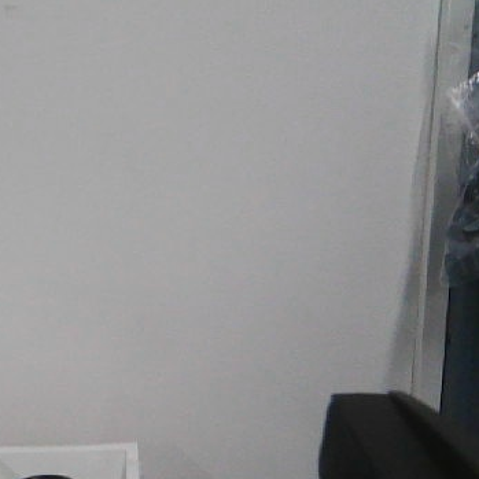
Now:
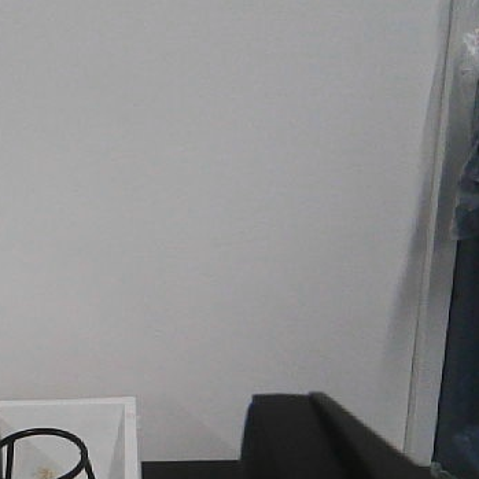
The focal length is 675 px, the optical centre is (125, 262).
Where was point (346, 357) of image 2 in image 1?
hidden
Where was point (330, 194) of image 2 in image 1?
[324, 242]
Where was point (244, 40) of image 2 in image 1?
[238, 97]
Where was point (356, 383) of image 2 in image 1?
hidden
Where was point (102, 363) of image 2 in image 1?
[104, 409]
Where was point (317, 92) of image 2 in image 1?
[309, 145]
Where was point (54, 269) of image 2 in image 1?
[57, 317]
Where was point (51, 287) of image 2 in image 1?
[54, 334]
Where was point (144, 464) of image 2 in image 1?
out of view
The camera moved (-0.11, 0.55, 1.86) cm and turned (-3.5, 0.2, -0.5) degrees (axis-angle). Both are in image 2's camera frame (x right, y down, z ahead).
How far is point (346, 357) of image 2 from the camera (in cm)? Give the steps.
Match in image 1: hidden, so can't triangulate
Estimated depth ≈ 70.8 cm
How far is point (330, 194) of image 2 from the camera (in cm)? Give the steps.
Match in image 1: (324, 242)
Lens distortion: small
Without the rotation = (324, 242) rotated by (3.5, -0.2, 0.5) degrees = (323, 202)
Shift in y = 202 - 194 = 8 px, too small to triangulate
Estimated depth ≈ 65.7 cm
